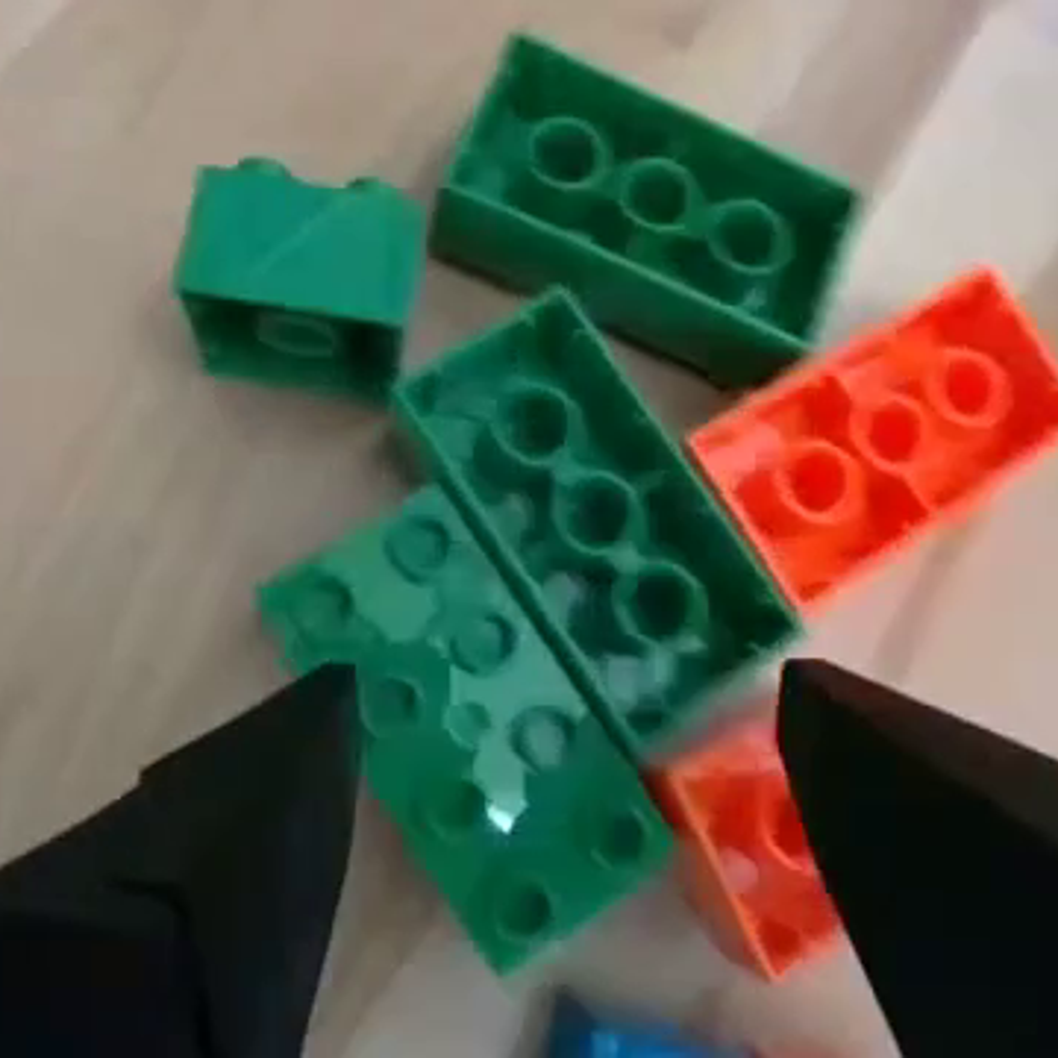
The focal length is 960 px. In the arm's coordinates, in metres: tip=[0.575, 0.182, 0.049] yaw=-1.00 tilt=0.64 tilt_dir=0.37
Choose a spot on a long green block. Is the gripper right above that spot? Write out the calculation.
Long green block: at (598, 527)
Going straight down, the gripper lands at: (532, 713)
Error right in the image ≈ 0.011 m
Error up in the image ≈ 0.028 m
Image right, in the arm's axes = (cos(yaw), sin(yaw)) = (cos(-1.00), sin(-1.00)) = (0.540, -0.841)
Image up, in the arm's axes = (-sin(yaw), cos(yaw)) = (0.841, 0.540)
Move = error right * image right + error up * image up = 0.011 * (0.540, -0.841) + 0.028 * (0.841, 0.540) = (0.029, 0.006) m
Target = tip + move = (0.575, 0.182) + (0.029, 0.006) = (0.604, 0.188) m
Length of the move = sqrt(0.029^2 + 0.006^2) = 0.030 m
Lined up (within 0.02 m)? 0.030 >= 0.02, so no
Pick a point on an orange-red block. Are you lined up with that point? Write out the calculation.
Orange-red block: at (891, 433)
Going straight down, the gripper lands at: (532, 713)
Error right in the image ≈ 0.060 m
Error up in the image ≈ 0.046 m
Image right, in the arm's axes = (cos(yaw), sin(yaw)) = (cos(-1.00), sin(-1.00)) = (0.540, -0.841)
Image up, in the arm's axes = (-sin(yaw), cos(yaw)) = (0.841, 0.540)
Move = error right * image right + error up * image up = 0.060 * (0.540, -0.841) + 0.046 * (0.841, 0.540) = (0.071, -0.026) m
Target = tip + move = (0.575, 0.182) + (0.071, -0.026) = (0.646, 0.156) m
Length of the move = sqrt(0.071^2 + (-0.026)^2) = 0.076 m
Lined up (within 0.02 m)? 0.076 >= 0.02, so no
